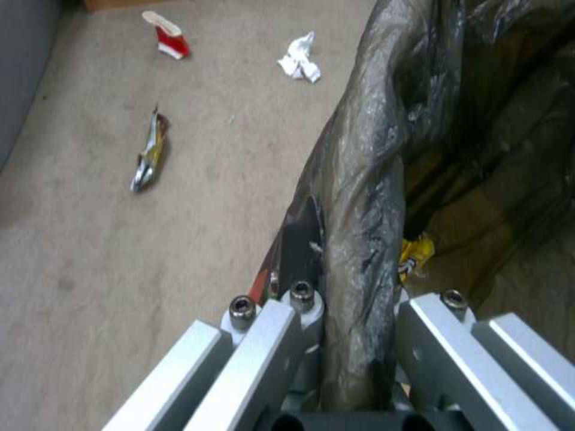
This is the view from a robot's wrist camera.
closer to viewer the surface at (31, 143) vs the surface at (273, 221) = the surface at (273, 221)
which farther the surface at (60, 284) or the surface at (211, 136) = the surface at (211, 136)
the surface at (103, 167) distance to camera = 708 mm
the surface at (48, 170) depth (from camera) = 702 mm
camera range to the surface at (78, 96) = 845 mm
